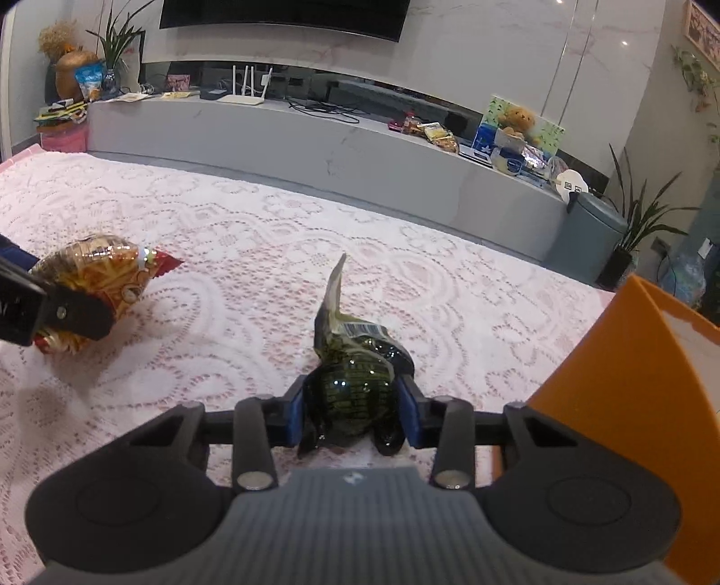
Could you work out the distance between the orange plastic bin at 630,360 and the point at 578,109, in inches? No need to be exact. Around 64 in
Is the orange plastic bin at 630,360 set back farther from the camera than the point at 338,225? No
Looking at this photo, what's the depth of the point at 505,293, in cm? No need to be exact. Around 28 cm
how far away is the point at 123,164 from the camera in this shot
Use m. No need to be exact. Around 0.33 m
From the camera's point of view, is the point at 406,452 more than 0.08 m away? Yes
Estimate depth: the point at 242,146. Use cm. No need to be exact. Around 126 cm
